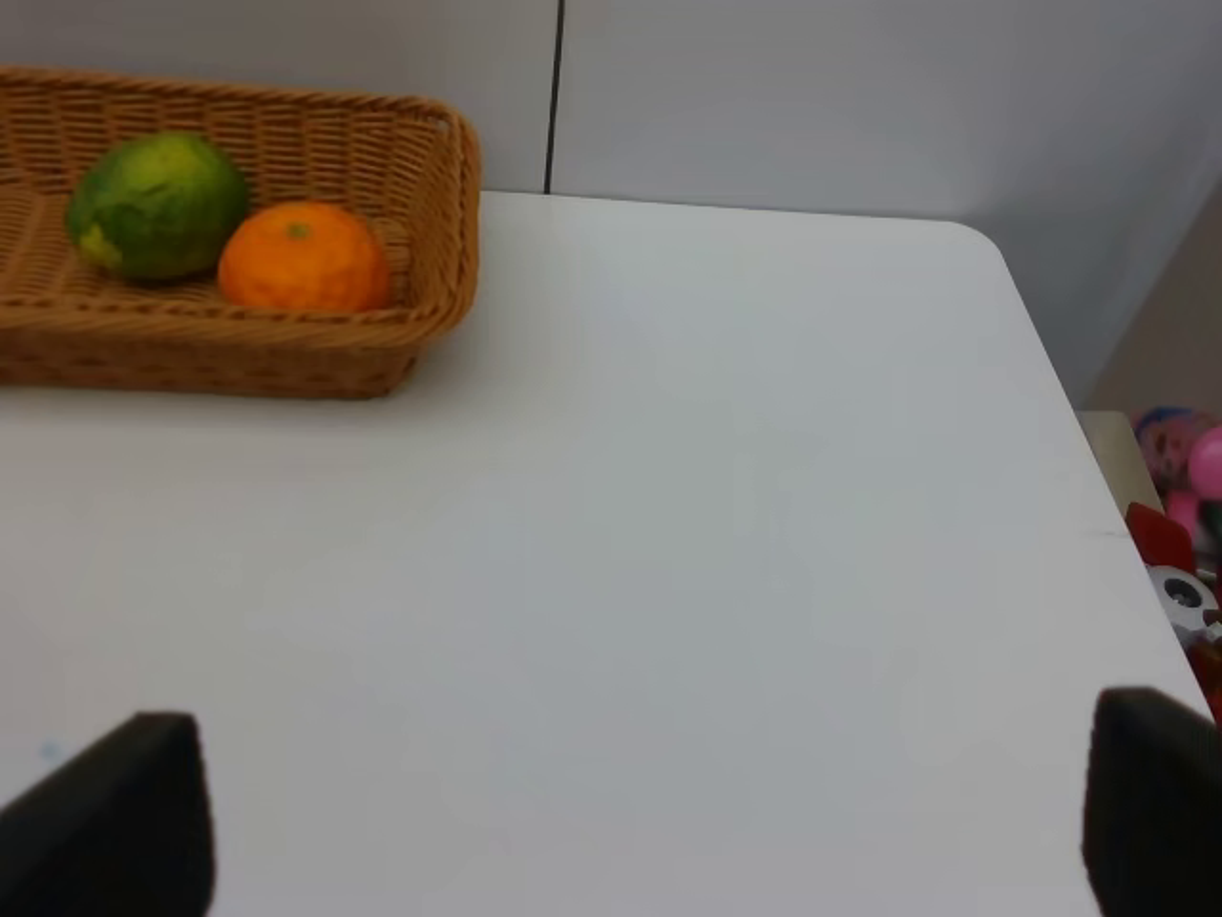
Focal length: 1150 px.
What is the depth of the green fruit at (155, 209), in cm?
54.6
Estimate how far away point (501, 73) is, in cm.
64.1
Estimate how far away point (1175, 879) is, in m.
0.102
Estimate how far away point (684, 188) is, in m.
0.703
